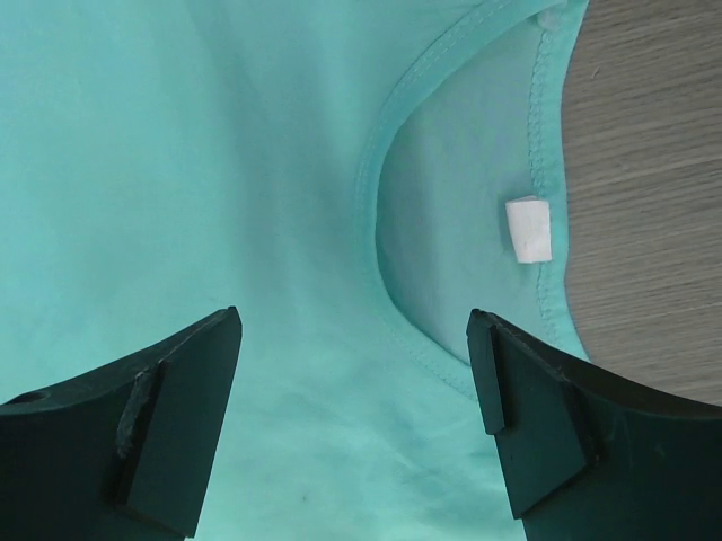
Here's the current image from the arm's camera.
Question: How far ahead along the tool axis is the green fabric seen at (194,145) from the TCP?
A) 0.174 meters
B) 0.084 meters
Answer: B)

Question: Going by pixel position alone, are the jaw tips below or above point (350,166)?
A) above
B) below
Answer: B)

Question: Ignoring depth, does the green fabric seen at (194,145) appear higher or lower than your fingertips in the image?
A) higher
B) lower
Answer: A)

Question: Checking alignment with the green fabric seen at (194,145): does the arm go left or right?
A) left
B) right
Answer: A)

